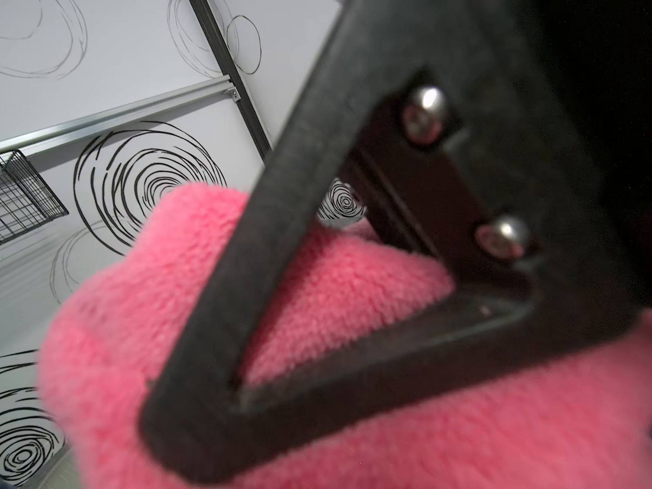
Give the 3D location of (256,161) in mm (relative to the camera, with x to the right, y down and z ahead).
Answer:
(-213, -238, 843)

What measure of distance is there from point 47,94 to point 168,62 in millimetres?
254

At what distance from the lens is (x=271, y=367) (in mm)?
52

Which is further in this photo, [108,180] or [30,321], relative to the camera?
[108,180]

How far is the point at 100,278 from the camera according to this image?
0.05 m

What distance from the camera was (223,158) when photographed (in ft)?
2.50

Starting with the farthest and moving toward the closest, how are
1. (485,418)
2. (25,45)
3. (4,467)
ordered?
(25,45) → (4,467) → (485,418)

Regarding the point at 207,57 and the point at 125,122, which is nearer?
the point at 125,122

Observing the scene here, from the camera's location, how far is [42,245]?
49.4 centimetres

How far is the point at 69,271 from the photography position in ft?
1.71

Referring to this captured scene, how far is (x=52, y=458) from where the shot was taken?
0.48m

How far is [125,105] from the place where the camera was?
56.0cm

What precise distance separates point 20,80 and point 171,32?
1.059 feet

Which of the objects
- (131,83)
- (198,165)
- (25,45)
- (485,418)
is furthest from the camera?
(198,165)

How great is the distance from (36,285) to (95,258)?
0.303 feet

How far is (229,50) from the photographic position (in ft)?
2.44

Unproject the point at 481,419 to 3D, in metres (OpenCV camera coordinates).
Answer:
(0.027, 0.029, 0.048)

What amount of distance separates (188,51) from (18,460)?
845 mm

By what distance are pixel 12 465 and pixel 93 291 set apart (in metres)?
0.71

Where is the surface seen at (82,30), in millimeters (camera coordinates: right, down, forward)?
(-470, -386, 534)

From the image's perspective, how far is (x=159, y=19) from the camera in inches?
25.24

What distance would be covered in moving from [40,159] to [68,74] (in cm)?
16.1

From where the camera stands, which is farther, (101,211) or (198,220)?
(101,211)
